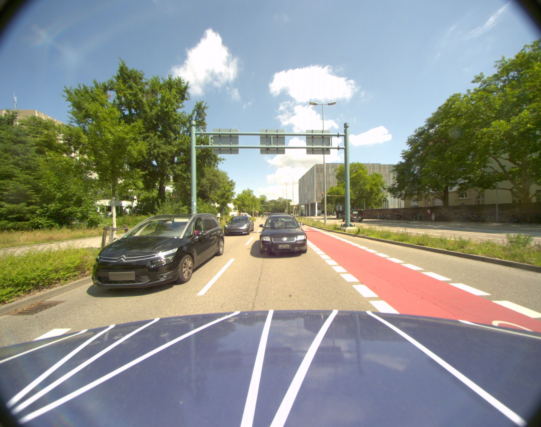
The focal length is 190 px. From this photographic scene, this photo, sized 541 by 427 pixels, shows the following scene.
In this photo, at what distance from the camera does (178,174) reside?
847 inches

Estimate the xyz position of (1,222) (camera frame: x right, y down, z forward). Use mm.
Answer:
(-16522, 408, 11645)

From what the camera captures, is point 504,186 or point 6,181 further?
point 504,186

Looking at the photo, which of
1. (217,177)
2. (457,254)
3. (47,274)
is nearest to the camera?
(47,274)

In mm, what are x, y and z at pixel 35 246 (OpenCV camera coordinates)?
(-11040, 1451, 8872)

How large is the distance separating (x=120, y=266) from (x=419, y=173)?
114 ft

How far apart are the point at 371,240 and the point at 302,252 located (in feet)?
16.5

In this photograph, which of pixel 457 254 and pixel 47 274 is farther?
pixel 457 254

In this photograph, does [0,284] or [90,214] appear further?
[90,214]

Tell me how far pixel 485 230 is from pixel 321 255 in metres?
19.9

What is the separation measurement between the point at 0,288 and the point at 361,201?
203 feet

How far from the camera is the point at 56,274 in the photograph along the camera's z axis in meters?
4.18

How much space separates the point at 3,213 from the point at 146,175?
12.3m

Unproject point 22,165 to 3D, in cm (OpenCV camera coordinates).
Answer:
(-1577, -321, 1205)

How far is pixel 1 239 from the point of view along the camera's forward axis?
8.85 metres

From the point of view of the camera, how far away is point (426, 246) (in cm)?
711

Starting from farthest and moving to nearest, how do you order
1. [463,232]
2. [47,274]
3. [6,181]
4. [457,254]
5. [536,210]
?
[536,210] → [463,232] → [6,181] → [457,254] → [47,274]

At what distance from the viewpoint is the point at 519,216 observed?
2049 centimetres

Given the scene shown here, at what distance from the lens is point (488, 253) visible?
19.4 feet

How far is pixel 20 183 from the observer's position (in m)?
11.9

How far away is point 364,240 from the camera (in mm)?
10035

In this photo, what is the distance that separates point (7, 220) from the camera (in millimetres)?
11248

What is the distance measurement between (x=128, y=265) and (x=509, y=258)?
9.41 meters
